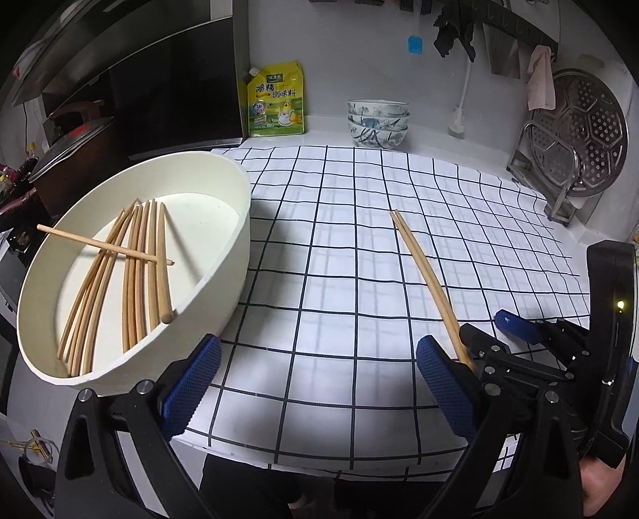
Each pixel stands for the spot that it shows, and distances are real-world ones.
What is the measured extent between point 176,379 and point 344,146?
0.419 meters

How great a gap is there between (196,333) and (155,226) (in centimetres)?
18.4

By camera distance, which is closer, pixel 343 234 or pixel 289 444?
pixel 289 444

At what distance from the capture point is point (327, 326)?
194 millimetres

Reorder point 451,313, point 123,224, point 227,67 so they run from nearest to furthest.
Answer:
1. point 451,313
2. point 123,224
3. point 227,67

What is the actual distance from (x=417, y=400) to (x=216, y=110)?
0.582 metres

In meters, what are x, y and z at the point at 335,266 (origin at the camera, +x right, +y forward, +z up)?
(0.016, 0.237, 0.002)

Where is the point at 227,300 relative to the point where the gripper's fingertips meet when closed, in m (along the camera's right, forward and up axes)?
(-0.064, 0.030, 0.013)

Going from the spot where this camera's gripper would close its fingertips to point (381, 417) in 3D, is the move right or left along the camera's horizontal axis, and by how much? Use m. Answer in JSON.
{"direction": "right", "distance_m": 0.044}

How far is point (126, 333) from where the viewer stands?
0.479 feet

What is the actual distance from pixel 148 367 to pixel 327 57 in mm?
578

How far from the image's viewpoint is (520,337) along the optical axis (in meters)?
0.157

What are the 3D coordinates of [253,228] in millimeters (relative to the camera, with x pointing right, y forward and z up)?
(-75, 271, 46)

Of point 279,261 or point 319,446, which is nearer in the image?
point 319,446

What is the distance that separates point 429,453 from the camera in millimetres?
122

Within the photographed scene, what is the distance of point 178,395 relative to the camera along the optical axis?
6.5 cm

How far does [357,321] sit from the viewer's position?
198 mm

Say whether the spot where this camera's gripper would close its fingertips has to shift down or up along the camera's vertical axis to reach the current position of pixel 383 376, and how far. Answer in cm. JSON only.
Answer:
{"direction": "down", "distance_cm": 4.7}

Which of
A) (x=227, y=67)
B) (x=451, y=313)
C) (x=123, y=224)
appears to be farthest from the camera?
(x=227, y=67)

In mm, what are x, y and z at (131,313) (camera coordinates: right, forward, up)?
(-158, 158, -38)

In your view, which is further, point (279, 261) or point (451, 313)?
point (279, 261)

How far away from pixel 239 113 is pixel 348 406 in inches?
20.86

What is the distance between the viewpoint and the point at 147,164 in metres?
0.244

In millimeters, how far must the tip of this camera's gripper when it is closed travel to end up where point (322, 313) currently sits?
73

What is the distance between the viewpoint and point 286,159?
1.230ft

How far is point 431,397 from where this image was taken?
6.05 inches

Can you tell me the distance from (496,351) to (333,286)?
0.149 metres
